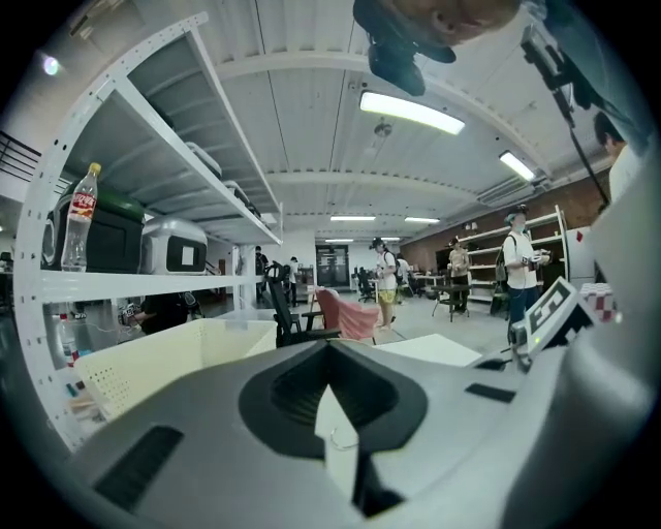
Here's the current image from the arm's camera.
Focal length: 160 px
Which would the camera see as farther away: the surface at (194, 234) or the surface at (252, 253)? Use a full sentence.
Between the surface at (194, 234) and the surface at (252, 253), the one lying at greater depth is the surface at (252, 253).
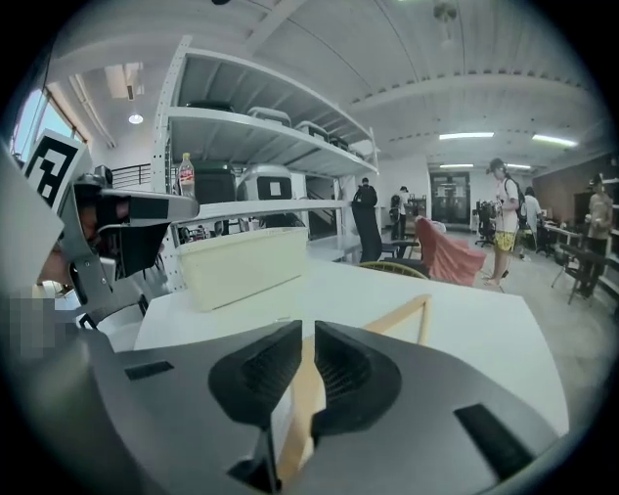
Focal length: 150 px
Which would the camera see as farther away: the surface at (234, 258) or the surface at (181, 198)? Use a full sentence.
Between the surface at (234, 258) and the surface at (181, 198), the one lying at greater depth is the surface at (234, 258).
